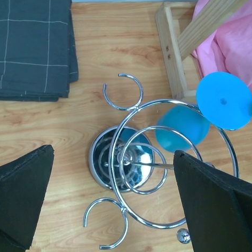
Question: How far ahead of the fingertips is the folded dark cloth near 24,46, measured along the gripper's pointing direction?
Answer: ~32.7 centimeters

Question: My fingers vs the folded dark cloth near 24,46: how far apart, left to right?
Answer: 19.6 centimeters to the left

